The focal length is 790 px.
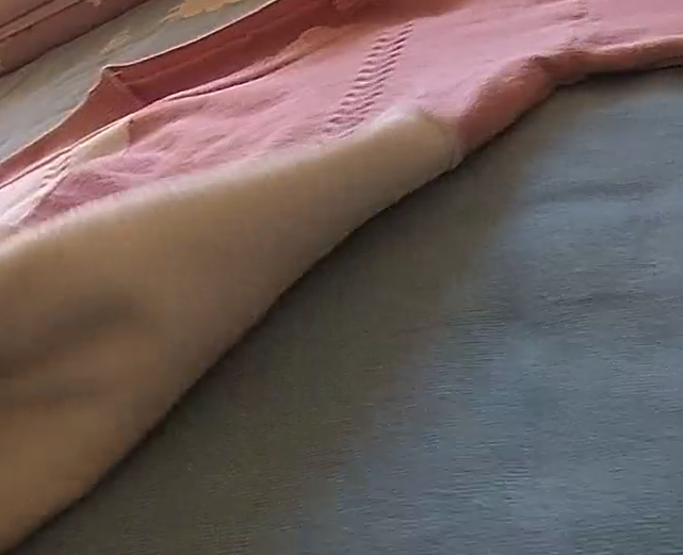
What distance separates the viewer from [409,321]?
0.252 metres

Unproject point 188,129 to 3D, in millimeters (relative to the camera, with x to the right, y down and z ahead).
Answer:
(-93, -92, 473)

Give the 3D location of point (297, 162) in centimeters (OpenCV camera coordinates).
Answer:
(-1.6, -4.1, 28.1)

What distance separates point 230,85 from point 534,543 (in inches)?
16.21

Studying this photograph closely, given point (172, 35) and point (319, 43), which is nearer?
point (319, 43)

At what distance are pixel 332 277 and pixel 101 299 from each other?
0.278 ft

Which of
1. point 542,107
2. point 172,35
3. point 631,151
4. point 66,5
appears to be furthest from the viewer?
point 66,5

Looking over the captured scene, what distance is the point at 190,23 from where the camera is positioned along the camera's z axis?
763 millimetres

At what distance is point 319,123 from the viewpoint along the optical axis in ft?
1.305

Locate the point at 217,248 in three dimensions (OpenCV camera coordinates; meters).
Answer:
(-0.041, -0.010, 0.262)

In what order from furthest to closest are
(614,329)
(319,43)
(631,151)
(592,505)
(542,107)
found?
(319,43) > (542,107) > (631,151) > (614,329) > (592,505)

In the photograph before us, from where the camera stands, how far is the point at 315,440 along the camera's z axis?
0.740 ft

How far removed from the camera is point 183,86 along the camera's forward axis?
55.6cm

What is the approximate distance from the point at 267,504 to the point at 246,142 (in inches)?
9.79

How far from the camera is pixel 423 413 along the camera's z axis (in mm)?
218

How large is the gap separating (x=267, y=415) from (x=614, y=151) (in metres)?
0.162

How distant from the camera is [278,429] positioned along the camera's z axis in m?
0.235

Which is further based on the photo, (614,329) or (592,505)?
(614,329)

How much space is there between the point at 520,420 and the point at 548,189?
112 mm

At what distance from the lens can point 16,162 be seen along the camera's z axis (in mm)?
584

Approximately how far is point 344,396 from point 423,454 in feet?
0.124

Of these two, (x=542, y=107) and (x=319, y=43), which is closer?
(x=542, y=107)

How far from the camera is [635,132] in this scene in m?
0.295
